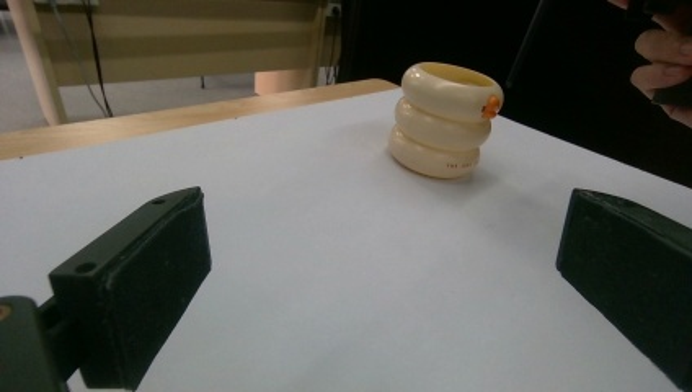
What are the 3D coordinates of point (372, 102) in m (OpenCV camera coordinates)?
(0.041, -0.144, 0.543)

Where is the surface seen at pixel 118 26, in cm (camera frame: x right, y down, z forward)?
(-82.1, -61.0, 126.6)

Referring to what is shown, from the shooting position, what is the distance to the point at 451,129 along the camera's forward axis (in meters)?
0.34

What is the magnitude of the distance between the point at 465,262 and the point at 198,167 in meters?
0.25

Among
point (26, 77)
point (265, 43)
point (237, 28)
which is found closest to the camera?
point (237, 28)

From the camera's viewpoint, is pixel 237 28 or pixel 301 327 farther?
pixel 237 28

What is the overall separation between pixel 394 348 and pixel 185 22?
5.199ft

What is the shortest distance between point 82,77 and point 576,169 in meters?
1.55

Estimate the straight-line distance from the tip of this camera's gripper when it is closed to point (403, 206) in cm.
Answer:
21.7

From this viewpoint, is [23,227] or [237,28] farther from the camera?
[237,28]

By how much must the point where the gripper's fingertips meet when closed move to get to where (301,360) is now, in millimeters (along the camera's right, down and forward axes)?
(-34, 86, 77)

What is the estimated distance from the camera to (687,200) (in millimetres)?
423

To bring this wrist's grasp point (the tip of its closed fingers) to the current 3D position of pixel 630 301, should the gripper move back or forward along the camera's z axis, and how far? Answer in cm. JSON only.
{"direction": "back", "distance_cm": 3.7}

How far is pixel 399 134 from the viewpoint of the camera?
0.38m

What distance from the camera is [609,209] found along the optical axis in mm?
79

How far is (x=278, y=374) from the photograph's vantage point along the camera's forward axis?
0.18 metres

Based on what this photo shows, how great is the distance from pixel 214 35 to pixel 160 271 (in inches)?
66.24

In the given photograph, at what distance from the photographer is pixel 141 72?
139.0cm

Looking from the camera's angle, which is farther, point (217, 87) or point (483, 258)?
point (217, 87)

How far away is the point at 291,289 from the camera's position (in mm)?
226

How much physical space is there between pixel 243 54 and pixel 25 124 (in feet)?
3.54

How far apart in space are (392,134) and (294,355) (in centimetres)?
26.1

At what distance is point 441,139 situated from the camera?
347mm

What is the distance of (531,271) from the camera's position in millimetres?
278

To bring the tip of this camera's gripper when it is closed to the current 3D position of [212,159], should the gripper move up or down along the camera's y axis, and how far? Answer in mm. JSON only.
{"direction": "up", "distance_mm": 37}

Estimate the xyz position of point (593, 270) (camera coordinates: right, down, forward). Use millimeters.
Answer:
(59, 18, 83)

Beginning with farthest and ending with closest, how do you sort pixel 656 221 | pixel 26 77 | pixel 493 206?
pixel 26 77 > pixel 493 206 > pixel 656 221
